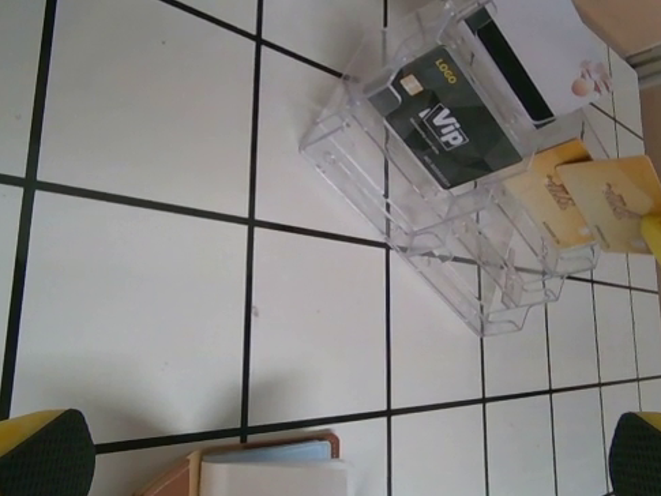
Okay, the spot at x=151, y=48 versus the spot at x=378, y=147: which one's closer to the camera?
Closer: the spot at x=151, y=48
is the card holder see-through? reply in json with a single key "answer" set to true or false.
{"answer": true}
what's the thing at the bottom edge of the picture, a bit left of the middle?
it's a brown folder or wallet-like item with white and light blue sheets inside.
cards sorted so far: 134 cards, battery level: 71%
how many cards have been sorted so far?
134 cards
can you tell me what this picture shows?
a clear plastic card holder with several cards in it sits on a white tiled surface with dark grout lines, with a brown folder-like item at the bottom edge and parts of a gripper showing at the sides.
